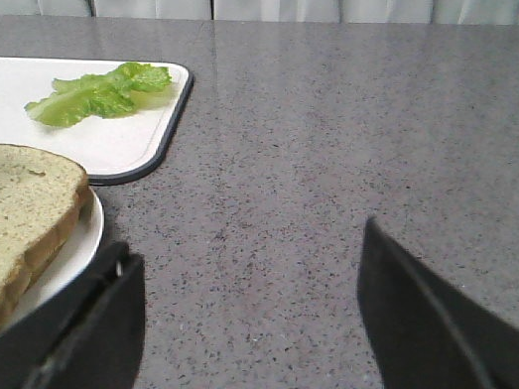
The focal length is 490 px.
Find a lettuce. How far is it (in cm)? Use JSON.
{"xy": [99, 95], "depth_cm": 51.7}
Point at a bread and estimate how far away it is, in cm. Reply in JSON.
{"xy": [18, 197], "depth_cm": 35.0}
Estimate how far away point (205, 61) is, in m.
0.65
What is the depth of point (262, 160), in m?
0.46
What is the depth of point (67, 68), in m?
0.61
